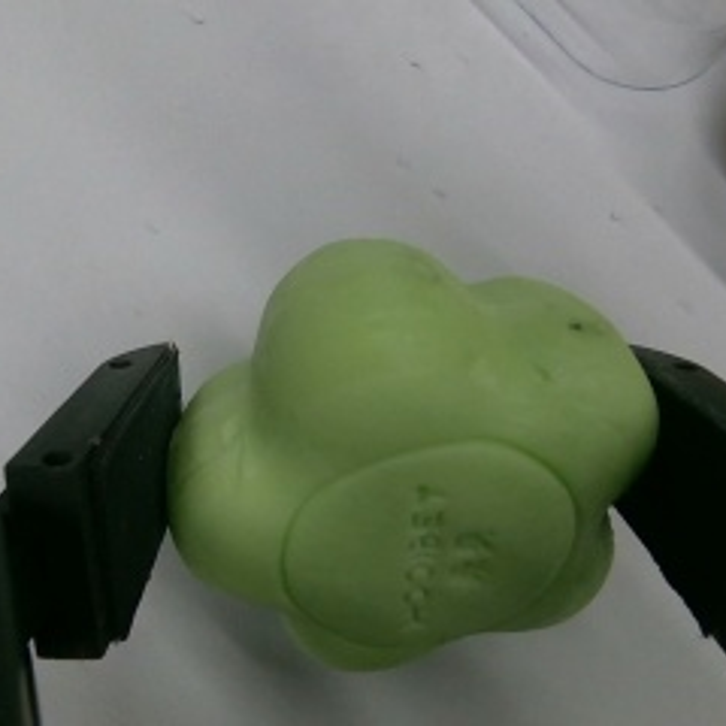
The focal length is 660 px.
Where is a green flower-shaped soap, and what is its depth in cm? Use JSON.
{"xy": [409, 458], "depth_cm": 7.0}
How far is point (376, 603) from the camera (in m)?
0.077
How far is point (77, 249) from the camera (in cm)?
13.0
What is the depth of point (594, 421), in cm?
7.4
